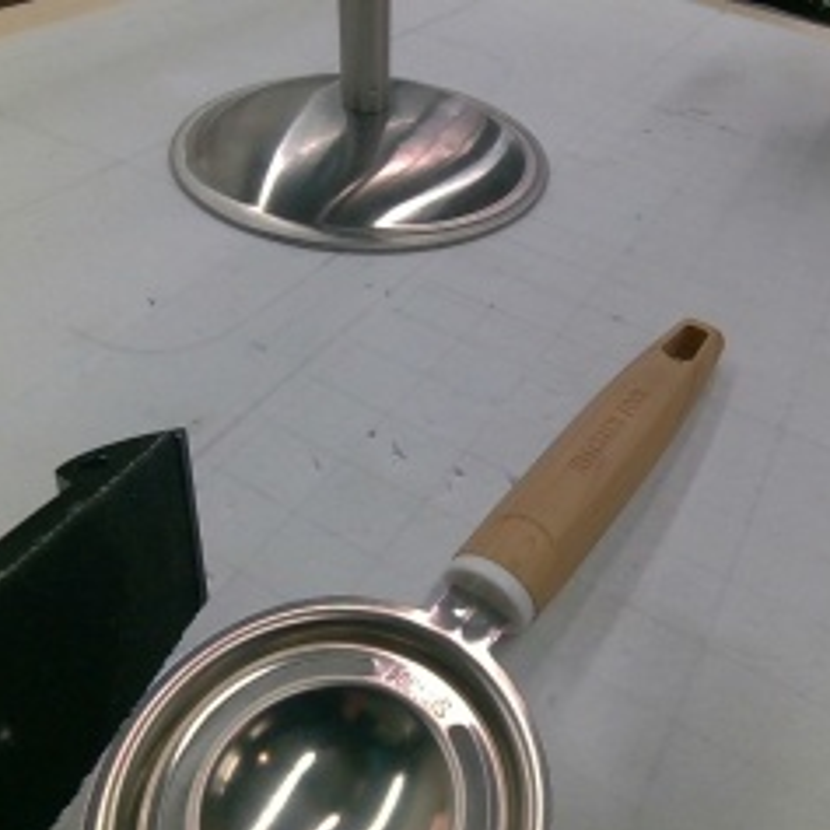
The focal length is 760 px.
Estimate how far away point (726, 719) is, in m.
0.155
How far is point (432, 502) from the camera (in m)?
0.187
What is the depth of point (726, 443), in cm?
21.4
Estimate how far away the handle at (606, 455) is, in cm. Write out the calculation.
Real size ≈ 2.2 cm
Edge pixels: (568, 425), (639, 482)
Apparent size = √((639 - 568)² + (482 - 425)²) = 91 px
Depth = focal length · real size / apparent size = 760 · 2.2 / 91 = 18.4 cm
